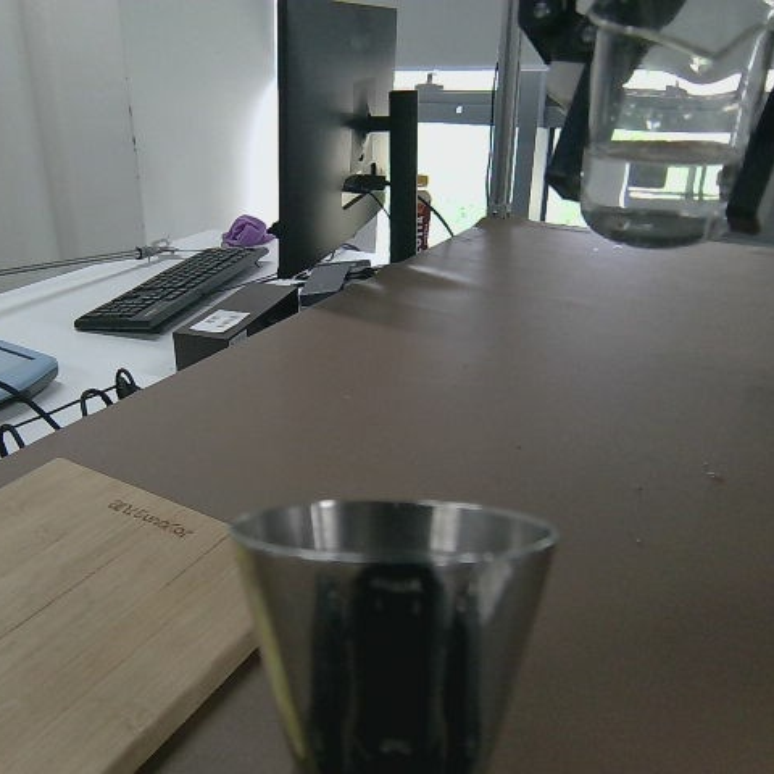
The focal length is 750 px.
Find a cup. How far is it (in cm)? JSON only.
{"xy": [395, 608], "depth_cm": 13.6}
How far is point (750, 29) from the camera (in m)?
0.195
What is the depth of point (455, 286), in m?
0.998
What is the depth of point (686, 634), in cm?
41.4
